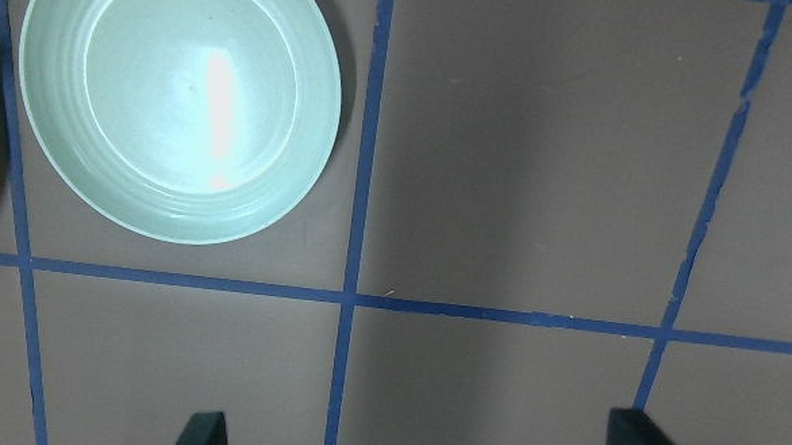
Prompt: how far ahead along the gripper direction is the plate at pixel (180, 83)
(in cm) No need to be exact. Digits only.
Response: 27

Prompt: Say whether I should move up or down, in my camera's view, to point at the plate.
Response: up

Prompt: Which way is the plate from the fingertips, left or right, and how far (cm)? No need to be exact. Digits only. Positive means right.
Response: -14

